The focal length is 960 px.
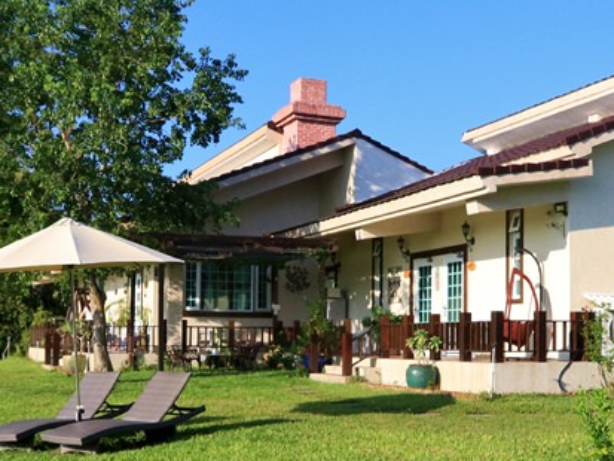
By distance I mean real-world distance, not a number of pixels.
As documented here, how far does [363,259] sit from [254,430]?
11909mm

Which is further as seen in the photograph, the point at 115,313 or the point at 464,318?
the point at 115,313

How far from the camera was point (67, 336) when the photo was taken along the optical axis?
23.9m

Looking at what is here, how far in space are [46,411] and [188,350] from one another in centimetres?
827

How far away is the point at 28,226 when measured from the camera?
18297 millimetres

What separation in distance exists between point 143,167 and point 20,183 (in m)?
2.31

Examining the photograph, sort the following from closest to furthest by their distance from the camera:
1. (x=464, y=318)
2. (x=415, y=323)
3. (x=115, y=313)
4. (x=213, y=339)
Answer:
1. (x=464, y=318)
2. (x=415, y=323)
3. (x=213, y=339)
4. (x=115, y=313)

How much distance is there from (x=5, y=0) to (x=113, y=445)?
38.1 feet

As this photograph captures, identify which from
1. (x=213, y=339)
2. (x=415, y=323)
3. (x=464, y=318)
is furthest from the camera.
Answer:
(x=213, y=339)

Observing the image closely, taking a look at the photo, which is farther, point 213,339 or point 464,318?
point 213,339

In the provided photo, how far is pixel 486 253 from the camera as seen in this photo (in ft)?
55.6

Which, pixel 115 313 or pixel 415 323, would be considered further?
pixel 115 313

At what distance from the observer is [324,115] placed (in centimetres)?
2494

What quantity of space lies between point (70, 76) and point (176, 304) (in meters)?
6.61

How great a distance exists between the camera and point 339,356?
62.1ft

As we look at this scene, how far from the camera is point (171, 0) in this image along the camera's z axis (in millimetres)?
19367

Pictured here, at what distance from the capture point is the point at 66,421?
32.4 feet

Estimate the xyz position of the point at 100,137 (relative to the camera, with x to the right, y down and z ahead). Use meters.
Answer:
(-3.68, -1.65, 17.75)

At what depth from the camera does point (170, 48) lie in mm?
19149

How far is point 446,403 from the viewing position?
13016 millimetres

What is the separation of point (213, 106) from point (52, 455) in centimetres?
1119

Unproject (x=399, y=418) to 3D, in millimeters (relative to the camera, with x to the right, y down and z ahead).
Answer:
(1110, 2263, 11326)

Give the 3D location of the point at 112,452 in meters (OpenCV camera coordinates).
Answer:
(-1.82, 2.10, 9.09)
